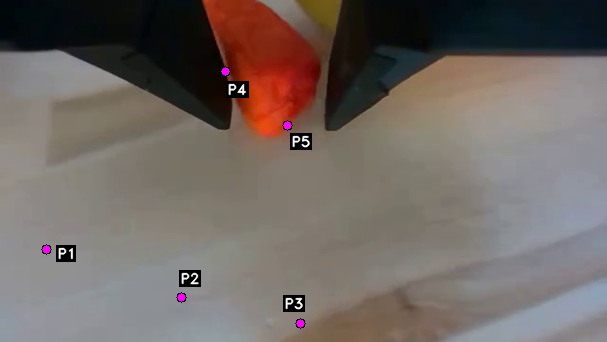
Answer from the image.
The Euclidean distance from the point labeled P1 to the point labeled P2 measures 5.1 centimetres.
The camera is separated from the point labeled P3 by 8.2 centimetres.
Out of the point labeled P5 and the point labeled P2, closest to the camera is the point labeled P2.
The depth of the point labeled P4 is 9.8 centimetres.
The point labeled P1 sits 9.9 centimetres from the camera.
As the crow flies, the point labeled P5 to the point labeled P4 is 2.8 centimetres.
